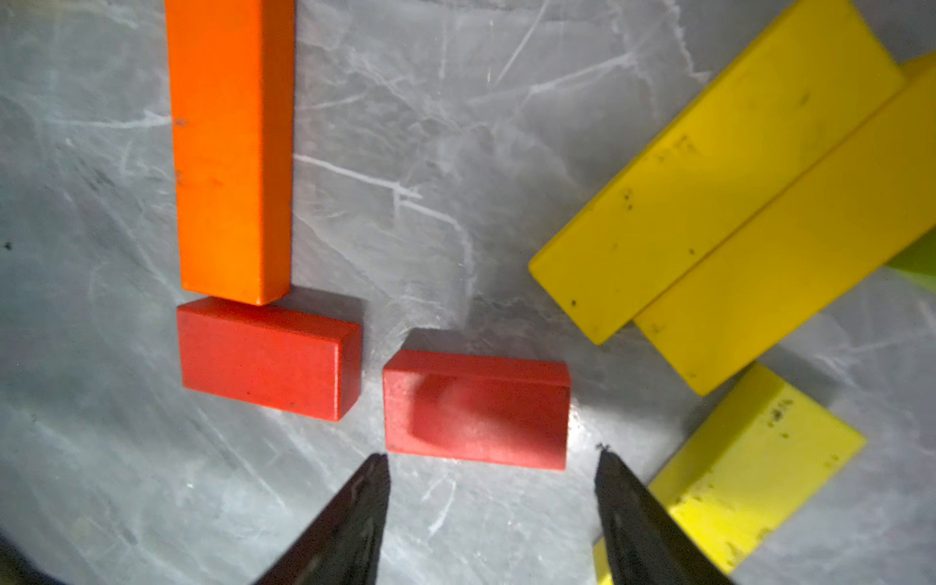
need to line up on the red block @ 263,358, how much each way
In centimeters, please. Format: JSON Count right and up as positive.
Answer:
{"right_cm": -7.4, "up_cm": 1.8}
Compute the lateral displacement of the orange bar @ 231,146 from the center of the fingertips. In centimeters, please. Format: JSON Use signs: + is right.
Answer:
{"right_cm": -7.4}
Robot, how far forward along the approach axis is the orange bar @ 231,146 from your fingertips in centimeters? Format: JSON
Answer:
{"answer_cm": 4.0}
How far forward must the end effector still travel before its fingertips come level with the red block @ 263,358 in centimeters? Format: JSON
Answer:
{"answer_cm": 2.5}
